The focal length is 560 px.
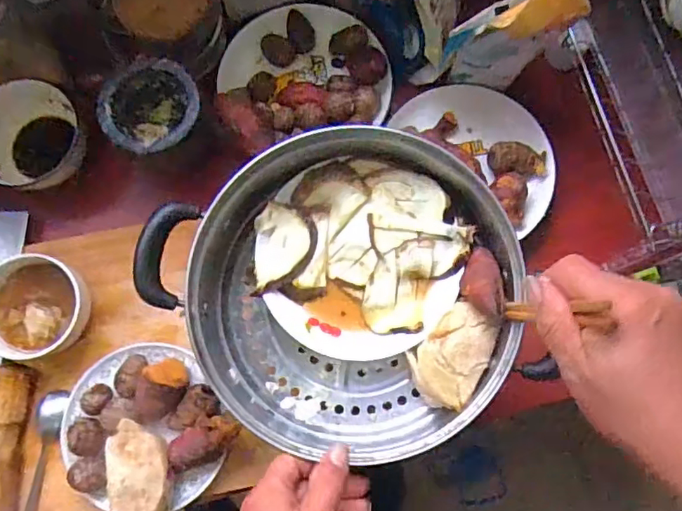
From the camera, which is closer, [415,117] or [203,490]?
[203,490]

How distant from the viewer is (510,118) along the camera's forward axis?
640mm

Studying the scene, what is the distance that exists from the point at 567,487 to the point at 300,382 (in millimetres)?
1069

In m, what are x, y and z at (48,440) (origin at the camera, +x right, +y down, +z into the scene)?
(-0.308, 0.195, 0.596)

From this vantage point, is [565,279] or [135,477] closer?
[565,279]

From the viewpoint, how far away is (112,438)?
54.3 cm

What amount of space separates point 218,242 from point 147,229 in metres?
0.06

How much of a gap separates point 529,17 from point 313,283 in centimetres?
34.9

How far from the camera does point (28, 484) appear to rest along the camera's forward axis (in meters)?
0.59

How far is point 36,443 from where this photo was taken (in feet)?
1.95

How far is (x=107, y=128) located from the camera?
1.838 feet

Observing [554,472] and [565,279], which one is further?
[554,472]

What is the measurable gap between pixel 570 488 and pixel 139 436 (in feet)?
3.70

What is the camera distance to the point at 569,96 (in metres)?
0.65

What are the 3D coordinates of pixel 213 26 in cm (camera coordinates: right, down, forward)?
(-14.6, -26.3, 64.3)

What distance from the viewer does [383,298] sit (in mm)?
511

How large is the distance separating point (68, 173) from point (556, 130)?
57.5cm

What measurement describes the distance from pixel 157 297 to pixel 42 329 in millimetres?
208

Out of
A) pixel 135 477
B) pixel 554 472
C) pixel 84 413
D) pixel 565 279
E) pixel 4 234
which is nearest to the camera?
pixel 565 279

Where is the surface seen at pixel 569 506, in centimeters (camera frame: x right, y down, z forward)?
(54.4, 59.6, 130.1)

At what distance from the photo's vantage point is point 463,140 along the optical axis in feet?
2.17

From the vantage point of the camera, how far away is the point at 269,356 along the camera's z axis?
53.1cm

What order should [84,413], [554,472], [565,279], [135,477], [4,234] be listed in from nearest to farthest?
[565,279], [135,477], [84,413], [4,234], [554,472]
